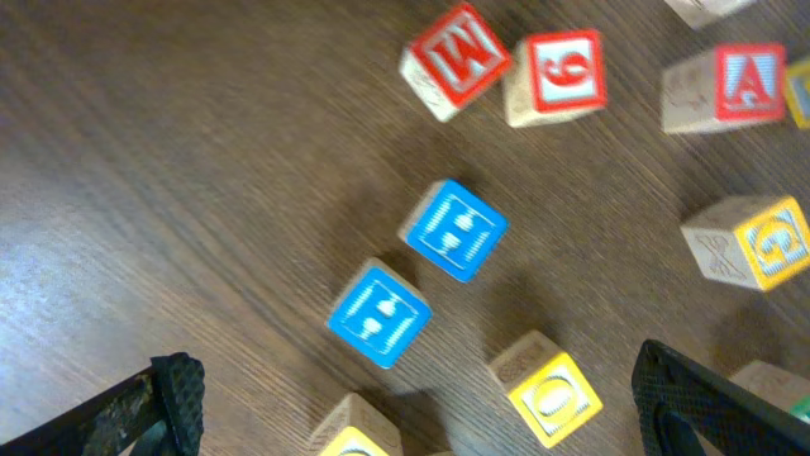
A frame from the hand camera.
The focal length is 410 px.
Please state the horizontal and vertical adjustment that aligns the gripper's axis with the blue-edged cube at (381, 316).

Move 0.9 centimeters left and 2.8 centimeters down.

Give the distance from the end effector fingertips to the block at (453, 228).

Distance is 7.5 centimeters.

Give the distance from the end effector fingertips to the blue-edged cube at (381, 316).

Distance is 6.4 centimeters.

